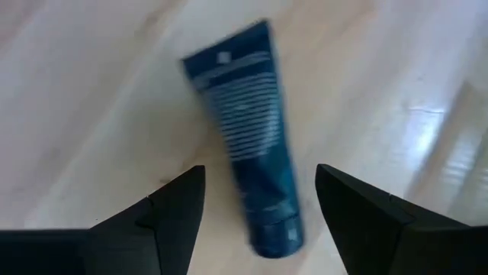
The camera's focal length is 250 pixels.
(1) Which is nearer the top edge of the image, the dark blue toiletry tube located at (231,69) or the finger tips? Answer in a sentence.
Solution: The dark blue toiletry tube located at (231,69) is nearer the top of the image than the finger tips.
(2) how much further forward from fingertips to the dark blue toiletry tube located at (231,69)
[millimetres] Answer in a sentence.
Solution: Looking down the gripper's axis, the fingertips are behind the dark blue toiletry tube located at (231,69) by 6 mm.
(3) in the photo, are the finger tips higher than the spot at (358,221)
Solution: Yes.
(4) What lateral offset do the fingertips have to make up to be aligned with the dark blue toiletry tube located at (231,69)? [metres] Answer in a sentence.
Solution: The side offset from the fingertips to the dark blue toiletry tube located at (231,69) works out to 0.015 m to the left.
